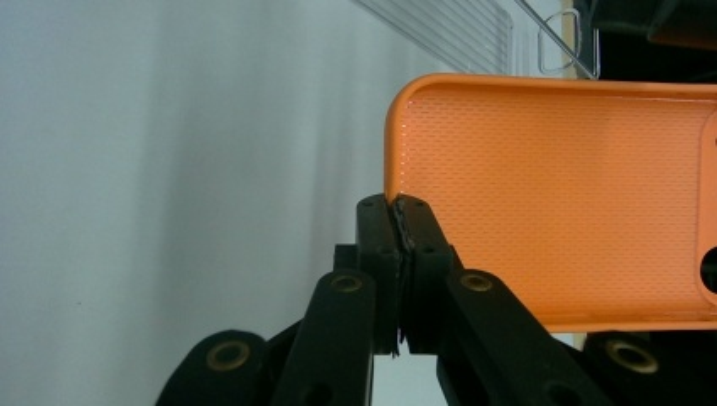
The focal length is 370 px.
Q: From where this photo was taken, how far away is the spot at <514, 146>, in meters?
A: 0.101 meters
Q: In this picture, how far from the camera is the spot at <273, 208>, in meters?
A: 0.186 meters
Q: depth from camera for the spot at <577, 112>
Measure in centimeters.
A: 10.1 centimeters
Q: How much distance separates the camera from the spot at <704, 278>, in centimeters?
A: 11.9 centimeters
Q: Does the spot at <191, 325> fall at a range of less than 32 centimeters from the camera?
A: yes
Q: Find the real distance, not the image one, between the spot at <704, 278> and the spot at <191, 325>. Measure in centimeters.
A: 19.1 centimeters
